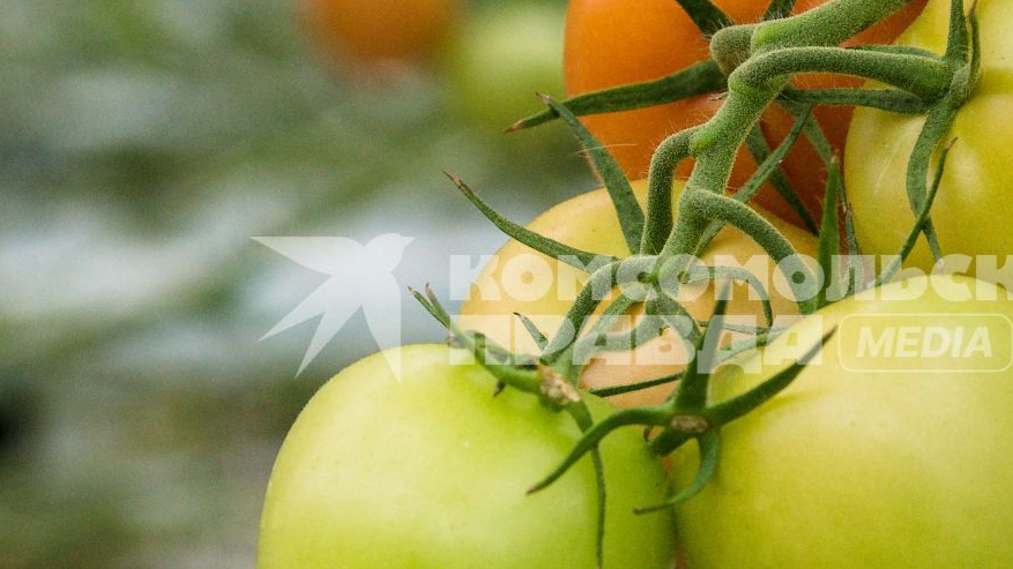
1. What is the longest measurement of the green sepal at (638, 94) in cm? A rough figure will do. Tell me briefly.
Roughly 3cm at its longest.
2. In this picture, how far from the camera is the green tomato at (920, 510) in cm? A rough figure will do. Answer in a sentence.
Its depth is about 31cm.
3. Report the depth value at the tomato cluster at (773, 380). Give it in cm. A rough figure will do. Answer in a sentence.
The depth is 31cm.
